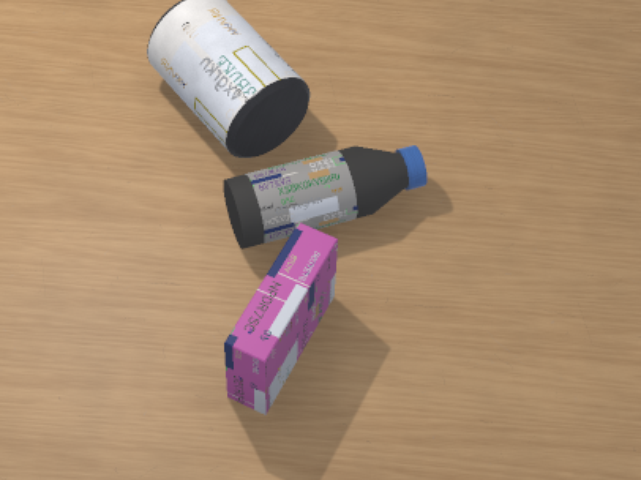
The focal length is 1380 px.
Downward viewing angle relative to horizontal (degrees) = 57
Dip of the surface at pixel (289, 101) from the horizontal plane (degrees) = 90
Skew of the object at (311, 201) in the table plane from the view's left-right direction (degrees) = 19
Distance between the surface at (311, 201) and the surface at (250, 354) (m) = 0.143
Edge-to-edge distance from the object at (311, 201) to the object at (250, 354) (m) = 0.025
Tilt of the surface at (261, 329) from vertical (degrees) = 90
